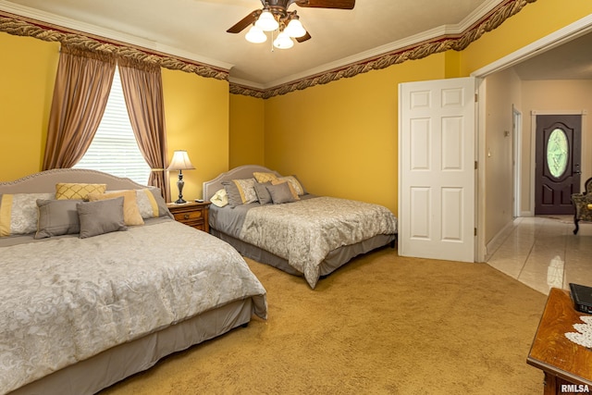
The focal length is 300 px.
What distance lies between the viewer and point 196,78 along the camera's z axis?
4.36m

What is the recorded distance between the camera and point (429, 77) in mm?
3830

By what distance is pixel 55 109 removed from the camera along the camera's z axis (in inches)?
125

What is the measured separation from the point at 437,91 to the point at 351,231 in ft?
6.43

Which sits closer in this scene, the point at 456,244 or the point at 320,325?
the point at 320,325

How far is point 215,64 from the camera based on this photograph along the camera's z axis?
452cm

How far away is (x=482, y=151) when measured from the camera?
3.57 m

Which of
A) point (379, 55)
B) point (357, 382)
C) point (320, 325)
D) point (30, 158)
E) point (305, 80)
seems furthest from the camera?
point (305, 80)

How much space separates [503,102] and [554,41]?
264 centimetres

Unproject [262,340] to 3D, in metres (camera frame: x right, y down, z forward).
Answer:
(-0.23, 0.98, 2.07)

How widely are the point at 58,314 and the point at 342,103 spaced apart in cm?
431

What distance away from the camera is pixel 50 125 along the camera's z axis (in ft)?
10.4

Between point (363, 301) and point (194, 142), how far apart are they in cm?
319

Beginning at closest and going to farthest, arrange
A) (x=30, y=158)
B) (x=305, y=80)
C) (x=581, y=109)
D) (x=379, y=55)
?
(x=30, y=158)
(x=379, y=55)
(x=305, y=80)
(x=581, y=109)

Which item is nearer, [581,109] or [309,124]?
[309,124]

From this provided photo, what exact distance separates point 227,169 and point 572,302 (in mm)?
4239

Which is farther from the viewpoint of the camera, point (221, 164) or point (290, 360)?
point (221, 164)

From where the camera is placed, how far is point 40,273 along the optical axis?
5.39 feet

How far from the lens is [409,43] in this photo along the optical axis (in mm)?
3906

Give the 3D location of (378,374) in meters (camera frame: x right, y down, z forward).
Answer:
(0.47, 1.01, 1.74)

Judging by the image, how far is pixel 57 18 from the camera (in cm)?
318

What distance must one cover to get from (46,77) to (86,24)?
0.73 meters

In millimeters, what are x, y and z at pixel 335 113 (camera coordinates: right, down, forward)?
(631, -1351, 4871)
